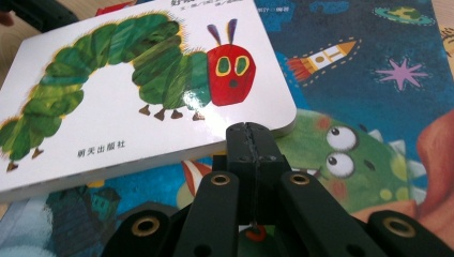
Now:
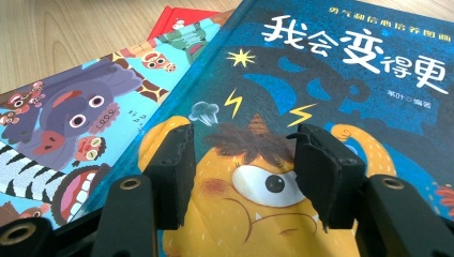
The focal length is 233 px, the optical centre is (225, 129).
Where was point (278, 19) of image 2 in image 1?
out of view
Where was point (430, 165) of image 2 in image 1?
[284, 47]
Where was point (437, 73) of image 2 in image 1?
out of view
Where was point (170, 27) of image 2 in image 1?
hidden
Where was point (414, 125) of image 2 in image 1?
[275, 25]
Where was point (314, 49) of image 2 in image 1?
out of view
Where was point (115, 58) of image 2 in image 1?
hidden
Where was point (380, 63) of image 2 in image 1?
out of view
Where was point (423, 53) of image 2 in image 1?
out of view
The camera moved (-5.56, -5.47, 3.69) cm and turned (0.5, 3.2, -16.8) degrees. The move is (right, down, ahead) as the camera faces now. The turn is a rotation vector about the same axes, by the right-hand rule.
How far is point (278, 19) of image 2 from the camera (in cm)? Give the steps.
Same point in image 1: out of view, so can't triangulate
Depth ≈ 16.8 cm
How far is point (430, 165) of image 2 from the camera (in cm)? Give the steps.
Same point in image 1: (284, 47)
Lens distortion: small
Corrected for the turn = (284, 47) rotated by (-0.5, -3.2, 16.8) degrees = (291, 69)
Shift in x = 291 − 430 = -139 px
Pixels from centre = 291 − 225 = 66 px
Depth = (focal length × move right − pixels from centre × move ahead) / shift = (233 × (-5.56) − 66 × 3.69) / (-139) = (-1295.48 − 243.54) / (-139) = -1539.02 / (-139) = 11.1 cm
